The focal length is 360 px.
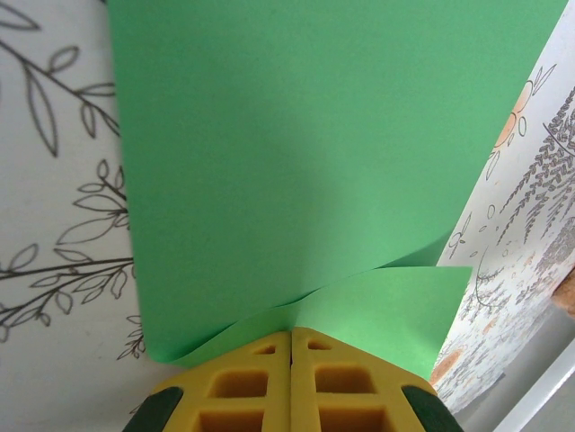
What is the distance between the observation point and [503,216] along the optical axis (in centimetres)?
14.7

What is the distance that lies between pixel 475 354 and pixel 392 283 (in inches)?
9.61

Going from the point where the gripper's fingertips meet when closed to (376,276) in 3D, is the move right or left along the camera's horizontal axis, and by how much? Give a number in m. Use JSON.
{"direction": "right", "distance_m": 0.025}

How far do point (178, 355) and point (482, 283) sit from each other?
6.62 inches

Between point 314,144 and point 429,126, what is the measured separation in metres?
0.03

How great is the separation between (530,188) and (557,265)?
8.12 inches

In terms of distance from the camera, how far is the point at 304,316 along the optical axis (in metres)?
0.09

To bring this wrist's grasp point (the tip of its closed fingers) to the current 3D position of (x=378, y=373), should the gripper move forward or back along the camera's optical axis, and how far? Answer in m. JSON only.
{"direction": "back", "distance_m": 0.026}

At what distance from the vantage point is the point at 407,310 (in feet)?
0.40

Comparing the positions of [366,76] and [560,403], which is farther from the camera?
[560,403]

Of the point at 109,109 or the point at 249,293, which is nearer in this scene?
the point at 109,109

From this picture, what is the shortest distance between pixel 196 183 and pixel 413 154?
5.3 cm

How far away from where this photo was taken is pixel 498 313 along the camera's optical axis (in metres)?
0.26

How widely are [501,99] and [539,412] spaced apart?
710 millimetres

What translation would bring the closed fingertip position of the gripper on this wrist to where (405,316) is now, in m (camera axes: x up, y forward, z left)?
(0.000, 0.028, -0.040)

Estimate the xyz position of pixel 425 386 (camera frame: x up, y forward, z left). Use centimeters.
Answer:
(-3.0, 6.3, -2.5)

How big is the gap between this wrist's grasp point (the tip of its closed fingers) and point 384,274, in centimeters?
3.4

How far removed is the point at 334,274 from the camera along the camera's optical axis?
0.293 ft

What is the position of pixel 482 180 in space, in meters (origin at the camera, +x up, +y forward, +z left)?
(0.012, 0.114, -0.065)

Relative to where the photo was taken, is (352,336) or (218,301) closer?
(218,301)

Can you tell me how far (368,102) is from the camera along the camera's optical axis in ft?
0.21

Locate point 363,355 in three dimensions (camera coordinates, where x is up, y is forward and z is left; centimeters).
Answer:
(-2.9, 7.4, -1.7)

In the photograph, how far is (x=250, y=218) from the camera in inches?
2.50

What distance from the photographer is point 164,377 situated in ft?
0.24

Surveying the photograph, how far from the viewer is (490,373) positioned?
1.444 ft

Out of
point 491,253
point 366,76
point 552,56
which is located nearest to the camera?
point 366,76

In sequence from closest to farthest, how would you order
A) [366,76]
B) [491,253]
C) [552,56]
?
[366,76]
[552,56]
[491,253]
